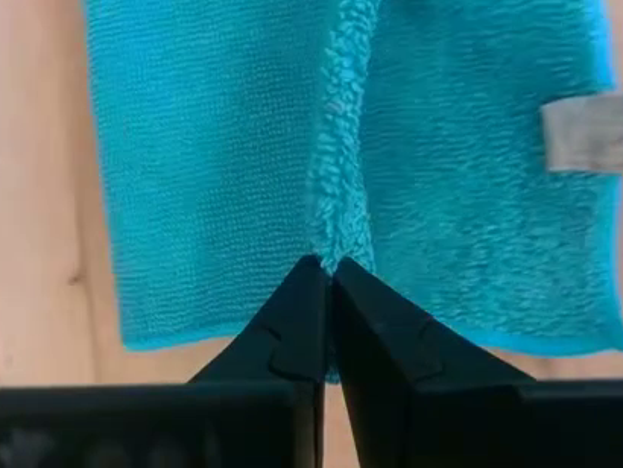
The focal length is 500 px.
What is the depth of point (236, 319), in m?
0.15
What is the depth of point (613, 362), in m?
0.13
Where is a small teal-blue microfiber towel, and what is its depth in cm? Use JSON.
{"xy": [251, 18], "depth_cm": 15.5}
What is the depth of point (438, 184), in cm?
14.1
